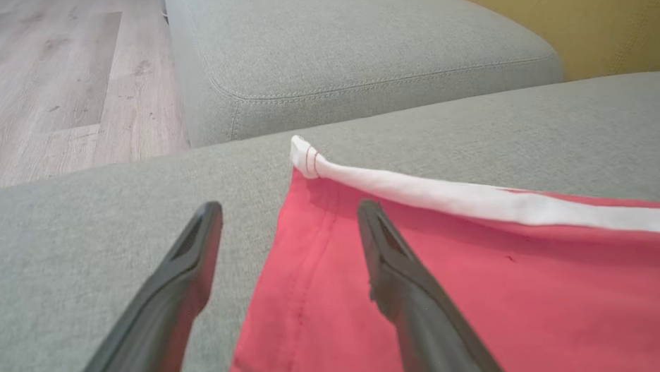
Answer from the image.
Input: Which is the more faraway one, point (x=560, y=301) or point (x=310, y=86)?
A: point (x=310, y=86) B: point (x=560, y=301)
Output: A
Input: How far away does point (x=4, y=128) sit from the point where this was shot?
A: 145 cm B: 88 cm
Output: B
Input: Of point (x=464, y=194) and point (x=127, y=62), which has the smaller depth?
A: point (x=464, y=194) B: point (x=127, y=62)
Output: A
